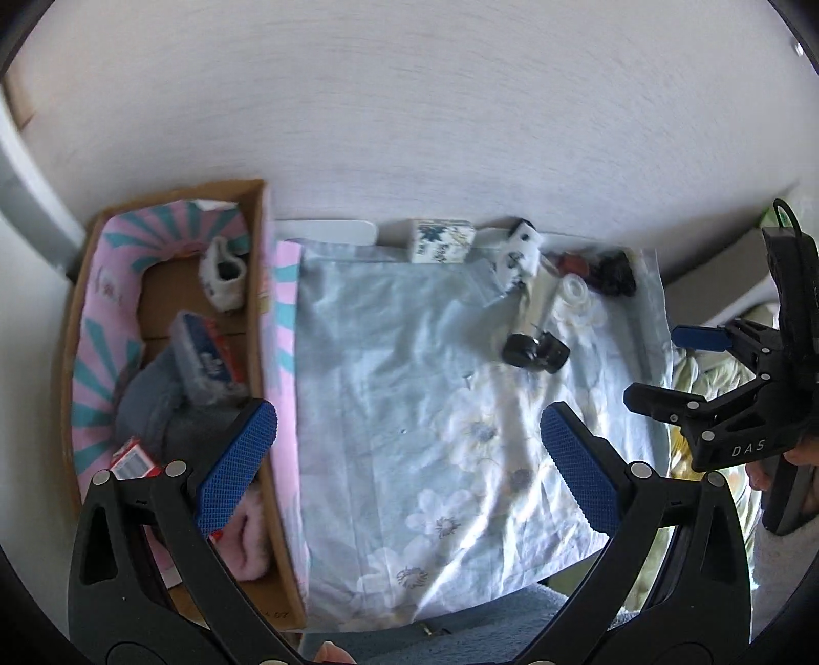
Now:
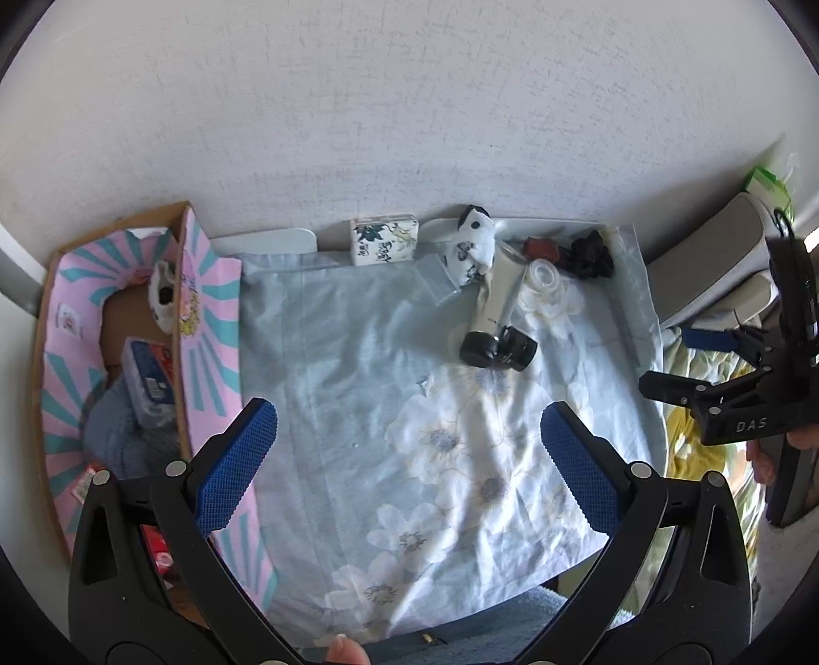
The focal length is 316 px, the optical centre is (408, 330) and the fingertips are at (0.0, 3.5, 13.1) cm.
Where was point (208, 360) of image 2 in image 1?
[269, 339]
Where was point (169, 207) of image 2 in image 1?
[242, 183]
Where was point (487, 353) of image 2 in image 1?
[529, 354]
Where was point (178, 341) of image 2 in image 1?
[257, 316]
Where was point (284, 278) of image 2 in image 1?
[341, 267]
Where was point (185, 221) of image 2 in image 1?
[261, 199]
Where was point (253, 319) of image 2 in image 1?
[311, 304]
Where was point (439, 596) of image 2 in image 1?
[464, 581]
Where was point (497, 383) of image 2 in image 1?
[531, 383]
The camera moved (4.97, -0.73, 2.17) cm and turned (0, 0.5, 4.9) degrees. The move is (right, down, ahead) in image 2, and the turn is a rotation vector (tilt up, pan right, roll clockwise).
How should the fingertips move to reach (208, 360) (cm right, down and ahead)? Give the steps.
In image 1: (269, 339)
Lens distortion: too large to triangulate
Depth by eye ≈ 21.7 cm
Right of the camera ≈ -16.1 cm
Down from the camera ≈ 2.4 cm
From the fingertips = (right, down, depth) − fingertips = (-16.1, 2.4, 21.7) − (0.0, 3.5, 13.1) = (-16.1, -1.1, 8.6) cm
Between the fingers? no
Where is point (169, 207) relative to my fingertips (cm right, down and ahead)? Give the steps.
In image 1: (242, 183)
Lens distortion: too large to triangulate
Depth by eye ≈ 19.8 cm
Right of the camera ≈ -20.6 cm
Down from the camera ≈ -10.6 cm
From the fingertips = (right, down, depth) − fingertips = (-20.6, -10.6, 19.8) − (0.0, 3.5, 13.1) = (-20.6, -14.1, 6.7) cm
Between the fingers? no
